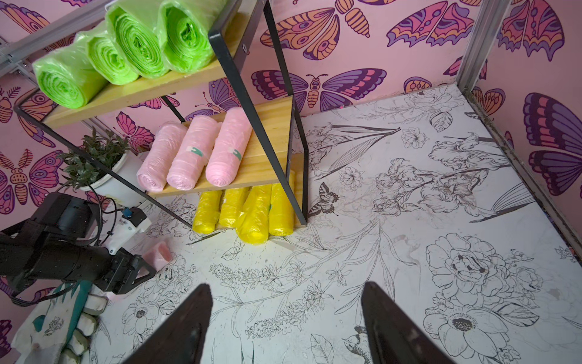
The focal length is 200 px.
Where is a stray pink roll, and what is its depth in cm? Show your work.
Pixel: (152, 172)
Opposite edges: (146, 189), (174, 121)
Apparent size = sqrt((174 - 146)**2 + (189 - 121)**2) = 74 px
Real size ~ 14.0 cm
Depth = focal length * real size / apparent size = 200 * 14.0 / 74 = 37.8 cm
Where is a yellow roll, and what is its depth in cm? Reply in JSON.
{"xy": [207, 211], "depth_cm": 48.8}
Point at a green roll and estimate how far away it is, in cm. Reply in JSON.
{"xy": [186, 18], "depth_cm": 17.7}
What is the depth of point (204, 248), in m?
0.501
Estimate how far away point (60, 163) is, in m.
0.667
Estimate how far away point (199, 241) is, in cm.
51.6
